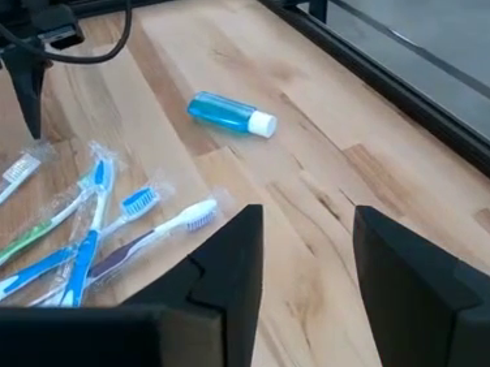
Input: Which of the image's two halves, left or right, should you print if you want the toothbrush located at (26, 165) in the print?
Output: Left
Input: Suppose the image were accidentally flipped horizontally. Would the toothbrush located at (26, 165) then show up to the left or right of the white cap located at (261, 121)?
Output: Right
